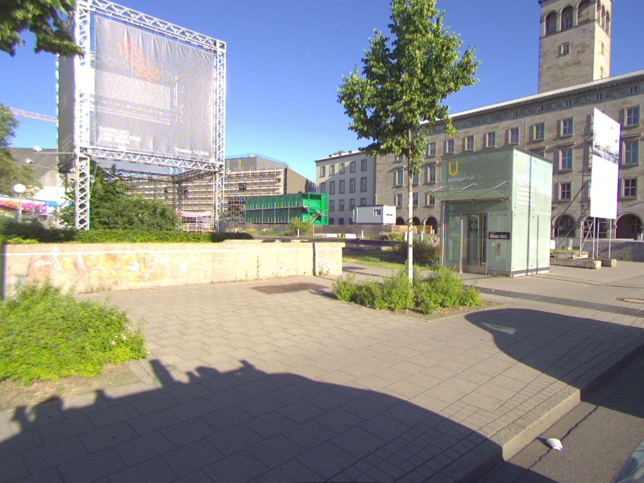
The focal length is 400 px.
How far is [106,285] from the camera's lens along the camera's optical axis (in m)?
8.18

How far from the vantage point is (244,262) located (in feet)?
33.2

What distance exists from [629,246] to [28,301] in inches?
1159

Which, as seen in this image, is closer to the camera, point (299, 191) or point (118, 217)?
point (118, 217)

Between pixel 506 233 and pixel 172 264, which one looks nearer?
pixel 172 264

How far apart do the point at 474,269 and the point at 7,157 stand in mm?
77241

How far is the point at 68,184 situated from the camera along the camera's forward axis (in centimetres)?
1558

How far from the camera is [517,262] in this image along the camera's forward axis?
43.4 feet

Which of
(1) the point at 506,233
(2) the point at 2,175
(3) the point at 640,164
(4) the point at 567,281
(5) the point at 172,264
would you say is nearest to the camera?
(5) the point at 172,264

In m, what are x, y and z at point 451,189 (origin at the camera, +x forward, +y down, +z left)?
(13.59, -1.72, -4.48)

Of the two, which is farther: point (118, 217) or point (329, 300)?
point (118, 217)

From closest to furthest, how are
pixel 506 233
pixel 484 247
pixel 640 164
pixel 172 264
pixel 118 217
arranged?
1. pixel 172 264
2. pixel 506 233
3. pixel 118 217
4. pixel 484 247
5. pixel 640 164

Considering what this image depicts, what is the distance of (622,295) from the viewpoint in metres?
9.22

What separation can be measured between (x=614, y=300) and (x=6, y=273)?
11982 mm

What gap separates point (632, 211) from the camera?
48.8 metres

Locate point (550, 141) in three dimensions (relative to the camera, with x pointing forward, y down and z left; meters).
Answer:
(53.14, -13.09, -31.20)

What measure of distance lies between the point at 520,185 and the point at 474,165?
1.70 m

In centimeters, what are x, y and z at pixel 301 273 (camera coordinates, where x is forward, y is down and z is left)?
(1124, 85, 56)

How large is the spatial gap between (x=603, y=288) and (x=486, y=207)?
14.8ft

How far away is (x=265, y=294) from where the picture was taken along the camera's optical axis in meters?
8.15

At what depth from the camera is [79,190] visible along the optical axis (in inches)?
606

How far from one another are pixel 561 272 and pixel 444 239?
4.41 metres

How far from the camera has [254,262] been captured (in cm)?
1029
